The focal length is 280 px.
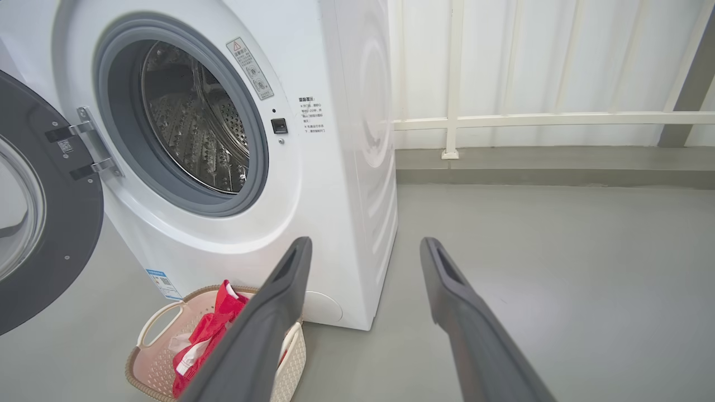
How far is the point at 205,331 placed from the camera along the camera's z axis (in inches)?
20.28

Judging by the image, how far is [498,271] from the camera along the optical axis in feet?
2.55

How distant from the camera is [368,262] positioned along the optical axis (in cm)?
58.4

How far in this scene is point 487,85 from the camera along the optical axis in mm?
1218

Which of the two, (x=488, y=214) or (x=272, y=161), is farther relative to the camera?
(x=488, y=214)

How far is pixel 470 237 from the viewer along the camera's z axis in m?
0.92

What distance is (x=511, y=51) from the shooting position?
3.655 ft

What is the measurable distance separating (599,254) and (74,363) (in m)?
1.49

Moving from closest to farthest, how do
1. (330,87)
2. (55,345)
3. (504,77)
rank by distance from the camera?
(330,87) < (55,345) < (504,77)

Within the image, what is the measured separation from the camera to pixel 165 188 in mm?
576

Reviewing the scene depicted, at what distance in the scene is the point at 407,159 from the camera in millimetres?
1370

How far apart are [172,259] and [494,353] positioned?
78.2cm

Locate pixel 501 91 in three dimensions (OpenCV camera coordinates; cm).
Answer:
(65.7, -59.6, 121.5)

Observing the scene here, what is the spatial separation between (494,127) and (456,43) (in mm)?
452

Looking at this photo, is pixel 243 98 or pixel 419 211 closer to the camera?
pixel 243 98

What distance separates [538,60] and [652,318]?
105.3 cm

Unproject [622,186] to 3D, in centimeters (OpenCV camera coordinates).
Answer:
(108.5, -14.9, 106.6)

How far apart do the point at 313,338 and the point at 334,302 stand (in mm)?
136

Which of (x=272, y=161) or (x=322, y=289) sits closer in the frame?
(x=272, y=161)

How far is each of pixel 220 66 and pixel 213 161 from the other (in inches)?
19.43

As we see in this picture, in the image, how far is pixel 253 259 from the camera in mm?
583

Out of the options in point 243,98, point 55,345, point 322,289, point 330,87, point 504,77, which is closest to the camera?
point 330,87

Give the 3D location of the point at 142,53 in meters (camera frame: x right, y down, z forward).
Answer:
(-0.392, -0.312, 0.485)
